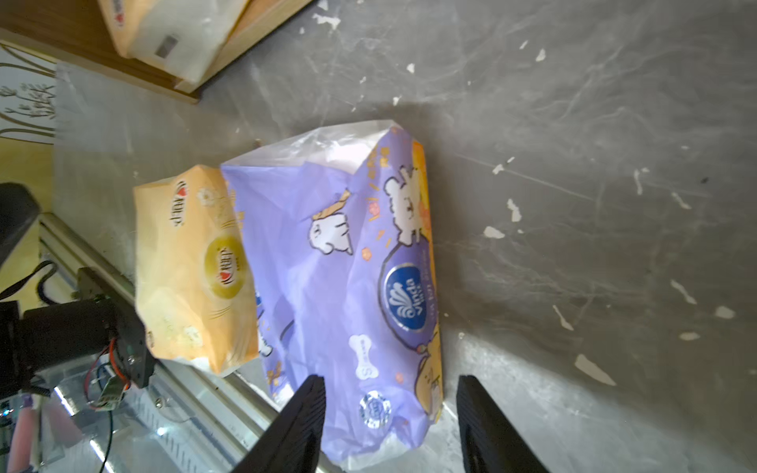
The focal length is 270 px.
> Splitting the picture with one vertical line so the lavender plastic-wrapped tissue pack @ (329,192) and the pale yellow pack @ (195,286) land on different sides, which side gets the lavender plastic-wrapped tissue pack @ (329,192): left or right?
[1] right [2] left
1
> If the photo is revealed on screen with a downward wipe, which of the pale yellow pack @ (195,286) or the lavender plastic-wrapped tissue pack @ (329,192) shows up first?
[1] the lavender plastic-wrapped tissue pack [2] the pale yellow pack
1
